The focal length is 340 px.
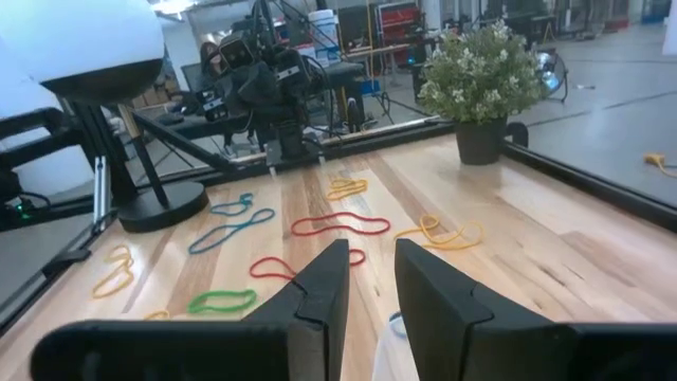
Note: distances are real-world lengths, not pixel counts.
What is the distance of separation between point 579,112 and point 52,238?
161.17 inches

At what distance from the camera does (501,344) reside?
4.9 cm

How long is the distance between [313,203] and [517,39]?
0.389 metres

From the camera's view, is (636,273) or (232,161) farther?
(232,161)

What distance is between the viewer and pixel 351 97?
5.254ft

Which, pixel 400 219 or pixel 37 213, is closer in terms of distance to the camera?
pixel 400 219

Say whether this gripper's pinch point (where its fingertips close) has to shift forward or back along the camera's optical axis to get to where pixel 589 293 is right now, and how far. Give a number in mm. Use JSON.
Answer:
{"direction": "forward", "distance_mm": 189}

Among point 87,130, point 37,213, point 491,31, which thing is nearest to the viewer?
point 491,31

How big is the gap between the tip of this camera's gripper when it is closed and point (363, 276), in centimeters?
27.4

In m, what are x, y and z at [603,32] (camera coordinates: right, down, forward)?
(3.491, -2.138, 4.507)

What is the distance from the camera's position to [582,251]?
349 mm

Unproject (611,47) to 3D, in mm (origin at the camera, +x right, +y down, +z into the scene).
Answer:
(3495, -1883, 4372)

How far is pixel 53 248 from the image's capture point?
0.576 metres

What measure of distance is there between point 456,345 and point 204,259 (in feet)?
1.473

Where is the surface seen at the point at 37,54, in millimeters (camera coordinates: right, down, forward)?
(-394, -181, 443)

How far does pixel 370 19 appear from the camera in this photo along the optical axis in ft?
14.167

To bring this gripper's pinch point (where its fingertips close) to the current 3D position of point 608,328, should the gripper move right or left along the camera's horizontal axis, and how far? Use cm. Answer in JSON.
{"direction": "right", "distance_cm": 1.8}

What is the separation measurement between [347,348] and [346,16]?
4614 millimetres

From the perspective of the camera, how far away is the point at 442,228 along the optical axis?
1.418 ft

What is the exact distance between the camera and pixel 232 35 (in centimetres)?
53.6

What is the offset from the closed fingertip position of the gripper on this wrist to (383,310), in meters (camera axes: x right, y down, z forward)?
(0.030, 0.091, 0.213)

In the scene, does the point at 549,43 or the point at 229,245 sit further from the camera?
the point at 549,43

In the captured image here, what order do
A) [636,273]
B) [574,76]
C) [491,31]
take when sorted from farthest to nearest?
1. [574,76]
2. [491,31]
3. [636,273]

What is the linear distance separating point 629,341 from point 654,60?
554.9 centimetres

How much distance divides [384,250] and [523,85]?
31.3 cm

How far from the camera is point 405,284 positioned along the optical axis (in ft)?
0.304

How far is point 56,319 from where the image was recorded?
395 millimetres
